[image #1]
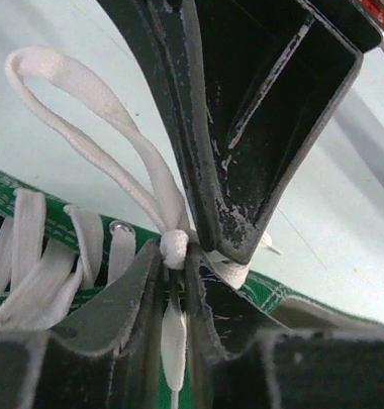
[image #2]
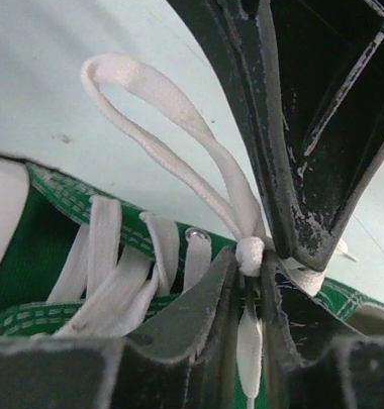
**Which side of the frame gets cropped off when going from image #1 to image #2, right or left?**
Right

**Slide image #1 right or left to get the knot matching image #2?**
Right

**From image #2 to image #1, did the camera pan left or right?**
Right

